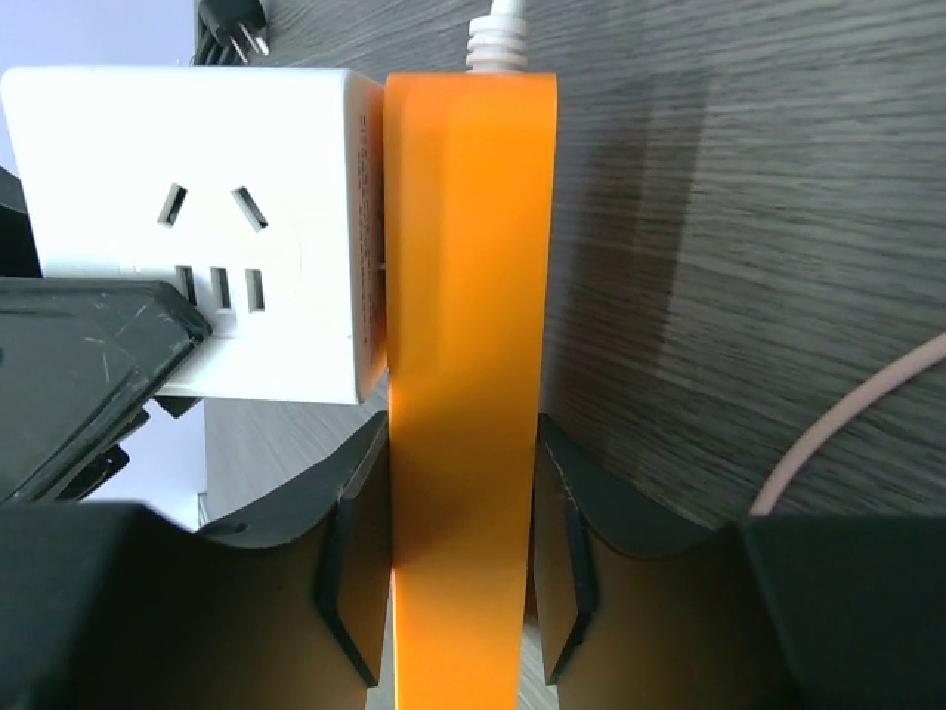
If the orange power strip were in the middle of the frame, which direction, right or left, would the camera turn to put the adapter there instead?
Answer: left
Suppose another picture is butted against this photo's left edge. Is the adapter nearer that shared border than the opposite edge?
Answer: yes
